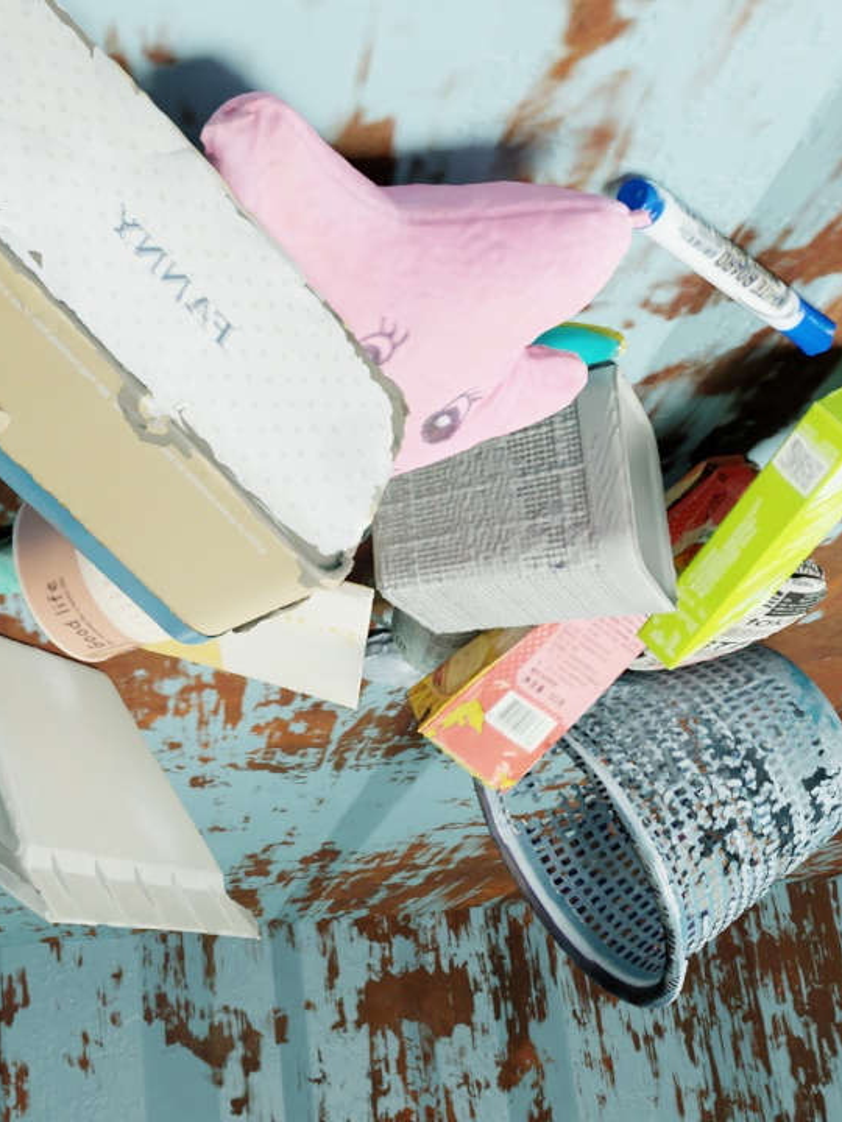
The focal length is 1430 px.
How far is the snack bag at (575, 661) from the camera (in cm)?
72.1
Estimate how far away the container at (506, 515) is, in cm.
62.4
